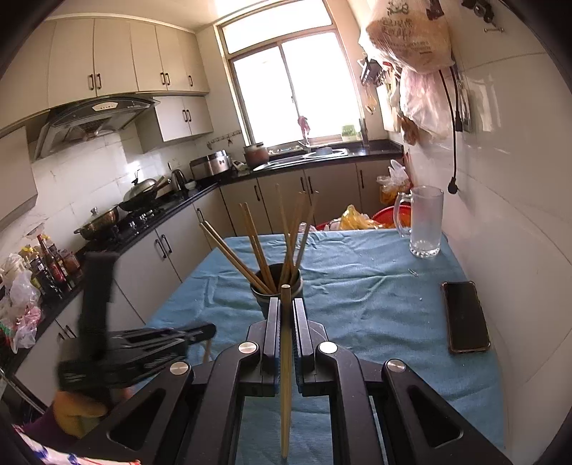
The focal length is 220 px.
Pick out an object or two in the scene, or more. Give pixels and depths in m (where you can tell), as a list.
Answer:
- glass mug [425, 222]
- black phone [465, 317]: 0.263 m
- blue cloth [375, 286]: 0.409 m

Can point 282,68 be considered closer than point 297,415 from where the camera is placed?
No

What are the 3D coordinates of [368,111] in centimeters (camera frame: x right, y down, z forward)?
(72.3, -114.3, 148.4)

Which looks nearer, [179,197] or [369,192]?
[369,192]

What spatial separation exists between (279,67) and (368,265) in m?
2.124

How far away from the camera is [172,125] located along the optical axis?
1483mm

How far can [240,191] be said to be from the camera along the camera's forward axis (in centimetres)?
171.2

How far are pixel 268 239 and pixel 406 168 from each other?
1074 millimetres

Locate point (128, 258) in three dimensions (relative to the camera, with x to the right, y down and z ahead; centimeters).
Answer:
(-80.7, 5.7, 94.7)

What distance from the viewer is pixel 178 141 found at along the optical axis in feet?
5.712

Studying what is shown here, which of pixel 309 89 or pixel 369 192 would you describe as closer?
pixel 369 192

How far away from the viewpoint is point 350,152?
1.495 metres

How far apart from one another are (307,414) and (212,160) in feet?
5.897

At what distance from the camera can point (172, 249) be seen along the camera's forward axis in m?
1.261

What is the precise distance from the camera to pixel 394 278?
412 millimetres

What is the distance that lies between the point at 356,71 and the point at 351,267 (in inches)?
73.32

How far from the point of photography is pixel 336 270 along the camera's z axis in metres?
0.481

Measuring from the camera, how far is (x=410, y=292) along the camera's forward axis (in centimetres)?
36.8
